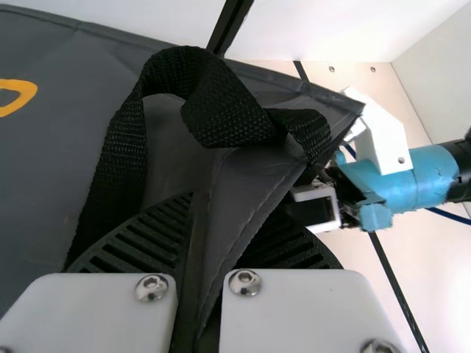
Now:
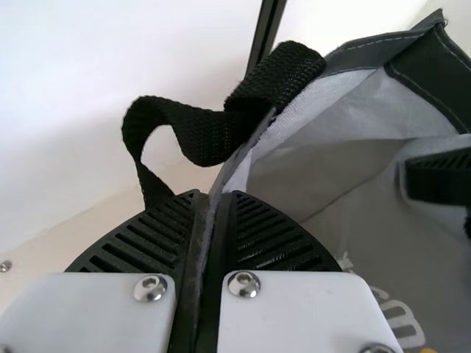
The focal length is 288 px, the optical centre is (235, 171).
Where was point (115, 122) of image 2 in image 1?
out of view
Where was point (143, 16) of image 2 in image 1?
out of view
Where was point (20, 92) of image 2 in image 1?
out of view
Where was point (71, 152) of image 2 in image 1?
out of view
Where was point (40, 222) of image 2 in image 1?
out of view
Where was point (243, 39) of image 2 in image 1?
out of view
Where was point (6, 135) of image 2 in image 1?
out of view
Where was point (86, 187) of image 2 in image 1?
out of view
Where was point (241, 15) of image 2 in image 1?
out of view
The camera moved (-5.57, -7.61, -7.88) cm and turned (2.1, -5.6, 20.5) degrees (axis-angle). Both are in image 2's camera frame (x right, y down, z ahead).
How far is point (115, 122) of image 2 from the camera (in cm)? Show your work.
Match in image 1: out of view, so can't triangulate
Depth by eye ≈ 33.7 cm
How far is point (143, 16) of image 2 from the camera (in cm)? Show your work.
Match in image 1: out of view, so can't triangulate
Depth by eye ≈ 25.3 cm
